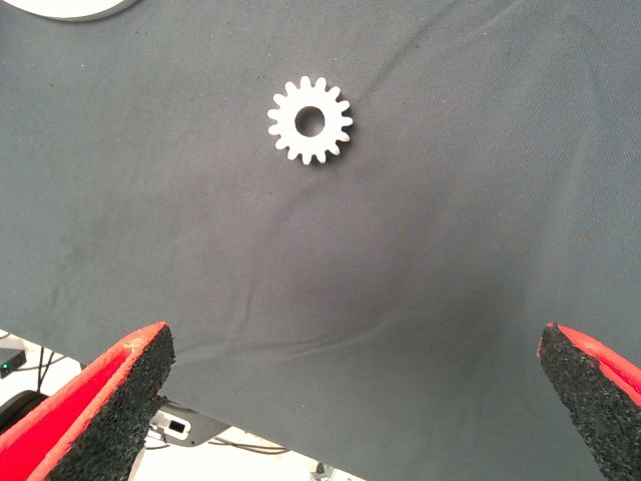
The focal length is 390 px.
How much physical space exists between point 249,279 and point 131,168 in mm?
94

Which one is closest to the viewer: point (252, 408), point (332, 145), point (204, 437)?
point (332, 145)

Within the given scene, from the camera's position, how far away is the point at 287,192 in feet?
0.73

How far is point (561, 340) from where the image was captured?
9.0cm

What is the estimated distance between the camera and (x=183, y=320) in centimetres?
24.9

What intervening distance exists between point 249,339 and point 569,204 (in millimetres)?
208

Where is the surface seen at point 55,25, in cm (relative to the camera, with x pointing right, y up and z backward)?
(-14.3, 11.9, -20.4)

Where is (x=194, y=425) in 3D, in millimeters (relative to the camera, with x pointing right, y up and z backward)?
(-328, -453, -978)

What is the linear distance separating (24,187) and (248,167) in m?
0.14

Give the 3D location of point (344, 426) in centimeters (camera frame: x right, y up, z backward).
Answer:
(1.4, -12.3, -26.6)

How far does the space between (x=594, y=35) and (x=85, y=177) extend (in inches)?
11.29

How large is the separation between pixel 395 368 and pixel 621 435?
0.604 feet

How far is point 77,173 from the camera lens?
0.738 feet

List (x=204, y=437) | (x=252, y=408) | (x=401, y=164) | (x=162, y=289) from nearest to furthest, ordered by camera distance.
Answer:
(x=401, y=164), (x=162, y=289), (x=252, y=408), (x=204, y=437)

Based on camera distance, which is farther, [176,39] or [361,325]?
[361,325]

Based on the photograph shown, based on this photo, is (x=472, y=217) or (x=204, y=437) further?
(x=204, y=437)

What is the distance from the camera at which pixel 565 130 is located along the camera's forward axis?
0.21m

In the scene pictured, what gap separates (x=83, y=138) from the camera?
219 millimetres

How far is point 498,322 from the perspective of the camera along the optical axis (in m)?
0.24

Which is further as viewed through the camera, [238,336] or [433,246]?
[238,336]

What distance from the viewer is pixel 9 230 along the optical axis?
0.777 feet

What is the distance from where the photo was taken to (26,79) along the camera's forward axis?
21.2 cm

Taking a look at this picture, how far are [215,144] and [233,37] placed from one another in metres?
0.06
